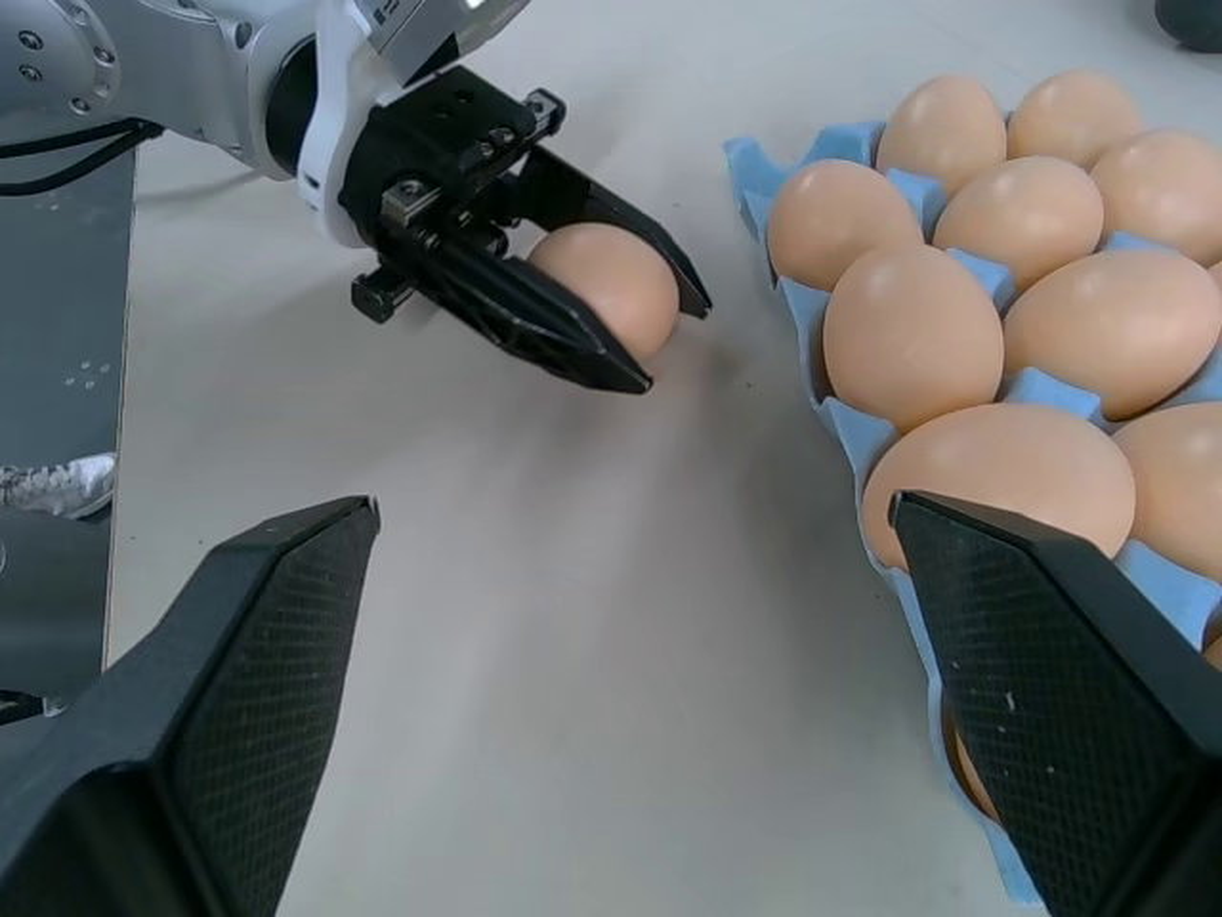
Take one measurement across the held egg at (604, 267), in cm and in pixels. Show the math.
Physical span ≈ 4.4 cm
Edge pixels: (560, 228), (673, 329)
Span in pixels = √((673 - 560)² + (329 - 228)²) = 152 px
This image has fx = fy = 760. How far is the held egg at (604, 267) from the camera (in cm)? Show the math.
Distance from the camera = focal length · physical span / span in pixels = 760 · 4.4 / 152 = 22.0 cm
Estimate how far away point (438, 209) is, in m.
0.201
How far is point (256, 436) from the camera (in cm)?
22.7
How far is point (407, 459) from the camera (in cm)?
21.8
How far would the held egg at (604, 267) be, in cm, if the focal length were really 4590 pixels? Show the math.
Distance from the camera = focal length · physical span / span in pixels = 4590 · 4.4 / 152 = 132.9 cm
